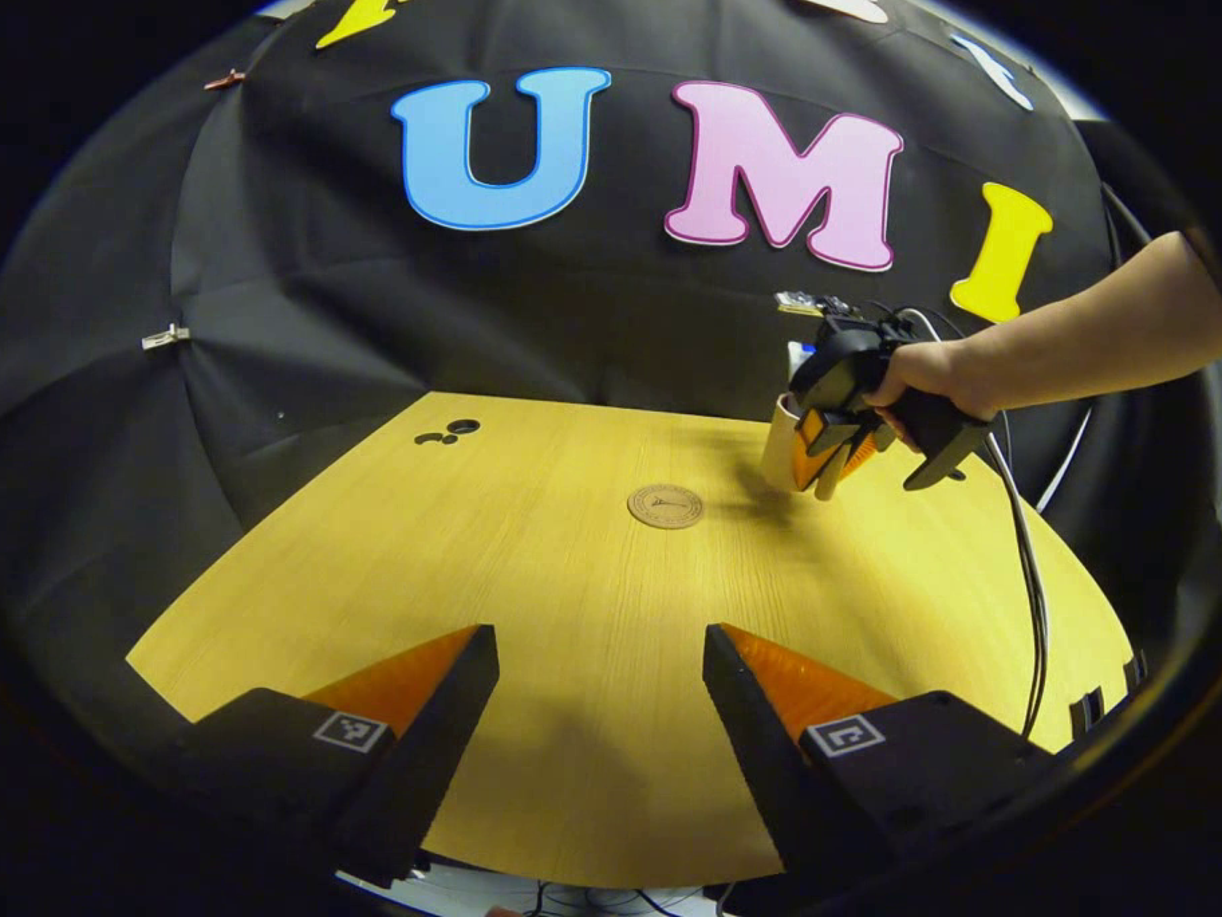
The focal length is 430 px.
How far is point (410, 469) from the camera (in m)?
0.531
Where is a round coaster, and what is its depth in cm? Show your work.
Pixel: (663, 503)
Edges: (629, 506), (702, 506)
Span in pixels = 702 - 629 = 73 px
True span ~ 8.9 cm
Depth = focal length * true span / span in pixels = 430 * 8.9 / 73 = 52.4 cm
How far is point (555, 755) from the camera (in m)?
0.210
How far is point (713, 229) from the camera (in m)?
0.535
